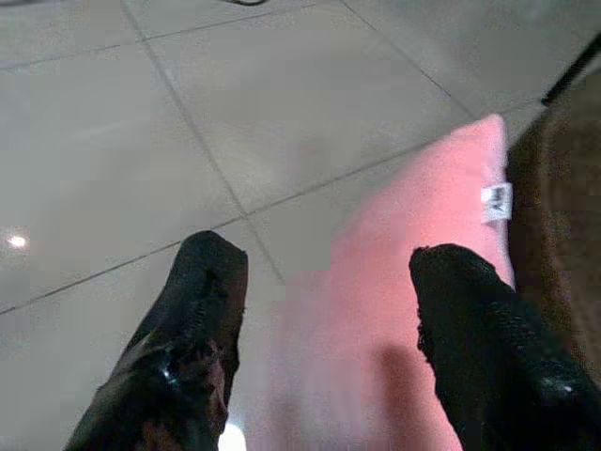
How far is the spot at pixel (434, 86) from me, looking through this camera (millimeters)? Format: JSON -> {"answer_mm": 875}
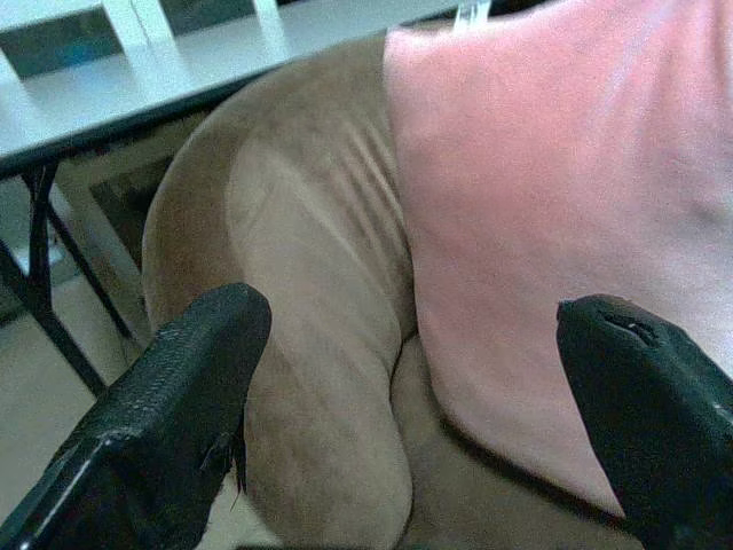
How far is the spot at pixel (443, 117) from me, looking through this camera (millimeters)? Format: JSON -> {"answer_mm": 344}
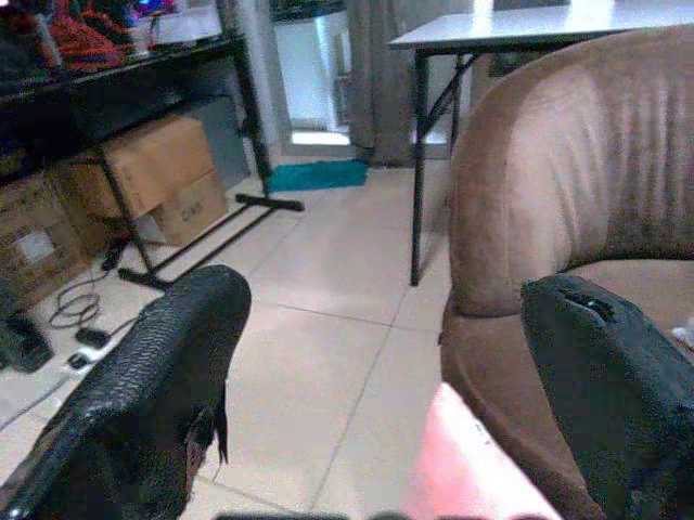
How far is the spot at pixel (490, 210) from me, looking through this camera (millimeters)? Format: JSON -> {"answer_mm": 627}
